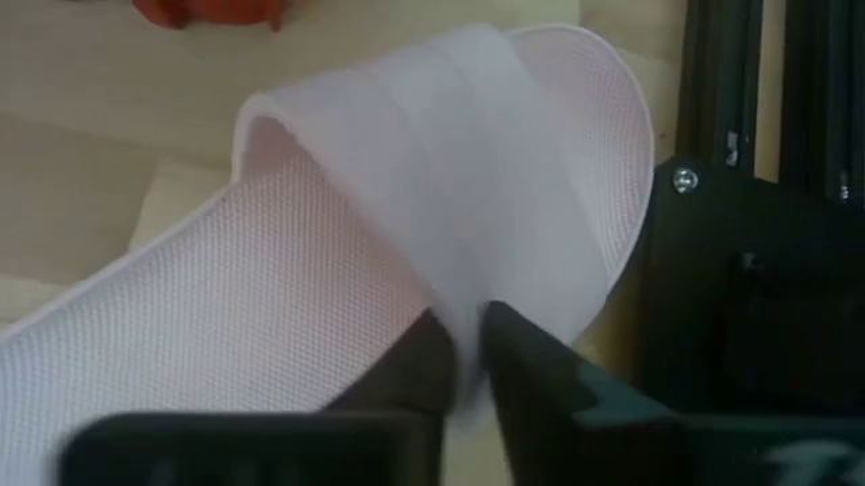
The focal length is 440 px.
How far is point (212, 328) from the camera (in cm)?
11.9
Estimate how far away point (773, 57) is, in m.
0.17
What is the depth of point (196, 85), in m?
0.14
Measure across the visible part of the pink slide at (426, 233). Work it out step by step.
True size ≈ 15.4 cm
Edges: (97, 274), (646, 207)
Size in pixels = √((646 - 97)² + (274 - 207)²) = 553 px
